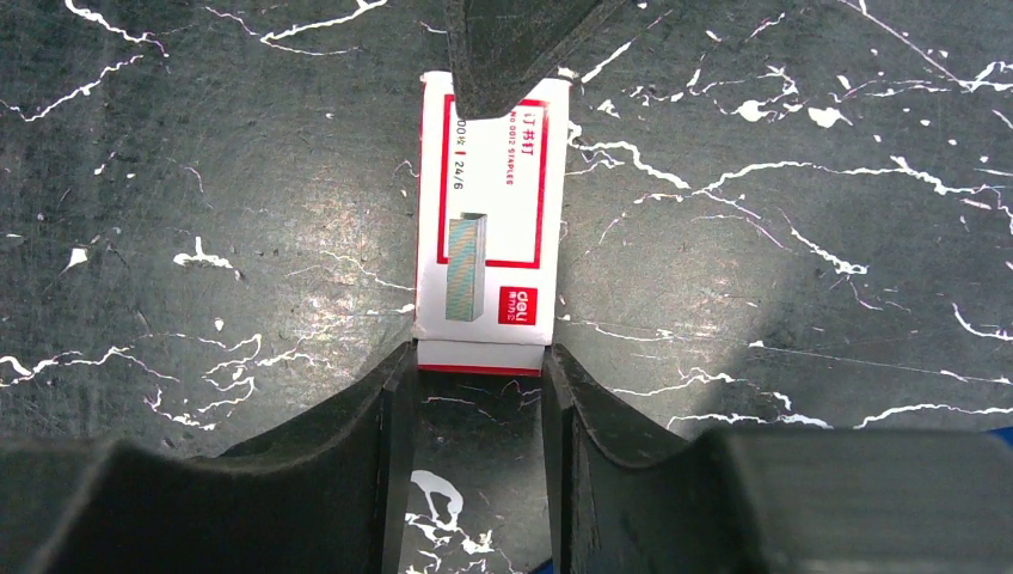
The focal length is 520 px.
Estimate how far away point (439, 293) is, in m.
0.14
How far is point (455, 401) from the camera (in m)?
0.15
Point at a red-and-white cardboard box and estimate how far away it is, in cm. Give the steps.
Pixel: (493, 160)
Edge pixels: (486, 372), (494, 120)
Size in the image = √((494 - 486)² + (372 - 120)²) = 252 px
Real size ≈ 6.6 cm
Distance from the camera = focal length · real size / size in the image = 520 · 6.6 / 252 = 13.6 cm
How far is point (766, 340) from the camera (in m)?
0.16
